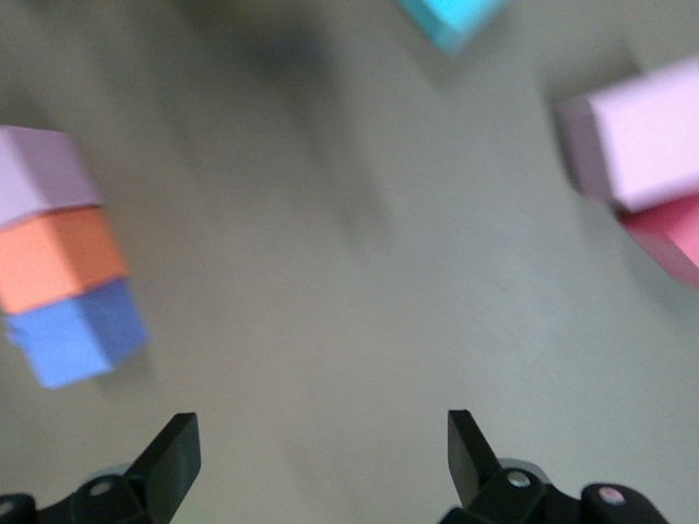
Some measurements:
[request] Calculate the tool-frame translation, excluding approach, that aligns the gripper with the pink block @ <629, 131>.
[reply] right by 173mm, then up by 127mm
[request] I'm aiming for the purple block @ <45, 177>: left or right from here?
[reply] left
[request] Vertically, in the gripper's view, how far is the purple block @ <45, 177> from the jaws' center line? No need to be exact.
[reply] up by 105mm
